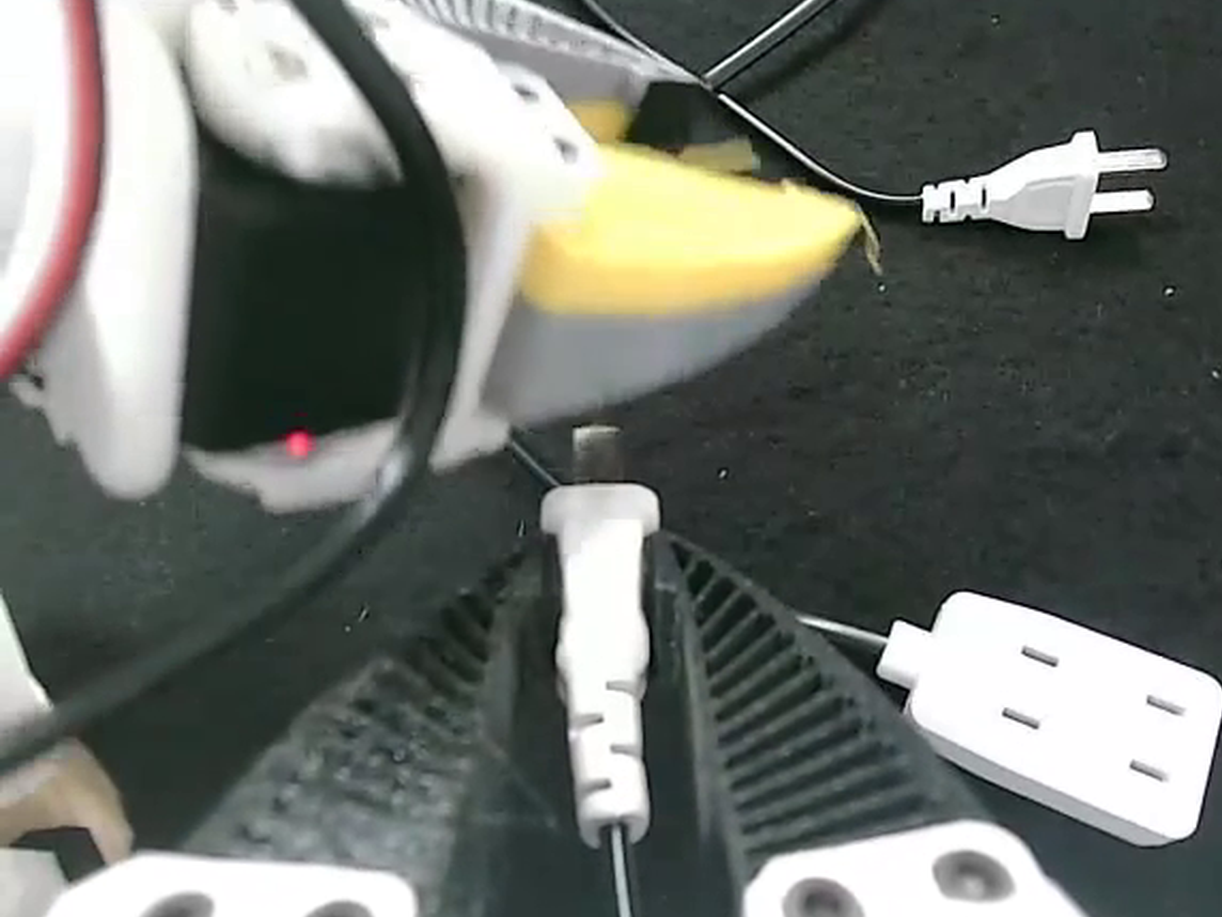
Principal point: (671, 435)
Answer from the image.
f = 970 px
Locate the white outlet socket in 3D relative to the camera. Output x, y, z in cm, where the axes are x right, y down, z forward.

(6.7, 4.9, 16.8)

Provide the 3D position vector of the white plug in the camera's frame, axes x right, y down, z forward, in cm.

(-0.8, 2.6, 11.5)

